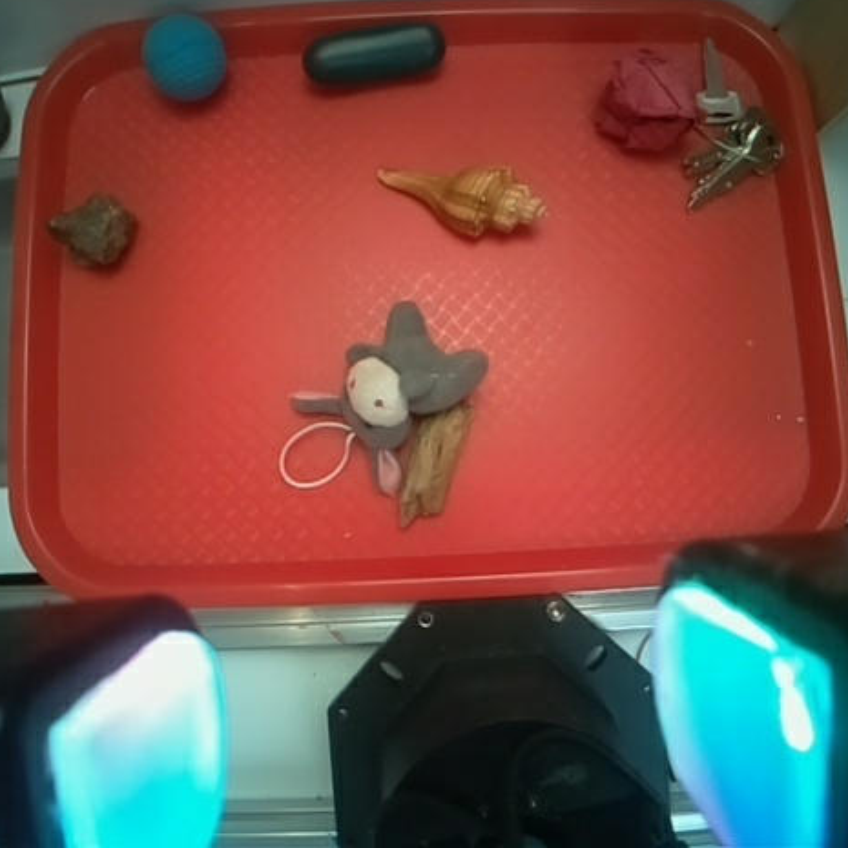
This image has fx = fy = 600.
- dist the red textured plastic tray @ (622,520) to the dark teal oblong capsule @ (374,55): 28.1 cm
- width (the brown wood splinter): 2.6 cm
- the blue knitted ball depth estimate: 30.2 cm
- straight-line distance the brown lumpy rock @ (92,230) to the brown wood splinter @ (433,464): 21.7 cm
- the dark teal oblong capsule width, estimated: 2.7 cm
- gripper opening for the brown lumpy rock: 3.7 cm
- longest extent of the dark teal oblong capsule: 7.8 cm
